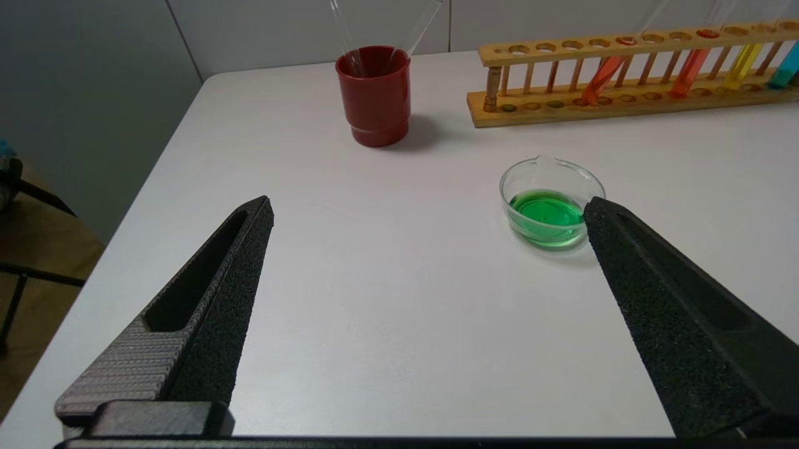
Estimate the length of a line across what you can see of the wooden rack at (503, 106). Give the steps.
True size ~ 35.8 cm
Opposite edges: (487, 86), (771, 62)
Size in the image = sqrt((771 - 487)**2 + (86 - 62)**2) = 285 px
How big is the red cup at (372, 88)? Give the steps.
True size ~ 11.7 cm
Opposite edges: (372, 46), (372, 146)
Size in the image = 146 - 46 = 100 px
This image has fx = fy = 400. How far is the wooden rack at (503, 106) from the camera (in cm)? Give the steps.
Depth = focal length * true size / size in the image = 400 * 35.8 / 285 = 50.2 cm
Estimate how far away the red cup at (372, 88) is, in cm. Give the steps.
Depth = focal length * true size / size in the image = 400 * 11.7 / 100 = 46.8 cm
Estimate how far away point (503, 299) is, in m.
0.326
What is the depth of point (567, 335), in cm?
30.0
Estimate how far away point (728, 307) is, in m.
0.079
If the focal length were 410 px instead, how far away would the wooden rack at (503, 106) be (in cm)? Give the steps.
Depth = focal length * true size / size in the image = 410 * 35.8 / 285 = 51.5 cm
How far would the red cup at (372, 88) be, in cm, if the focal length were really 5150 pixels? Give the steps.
Depth = focal length * true size / size in the image = 5150 * 11.7 / 100 = 602.5 cm
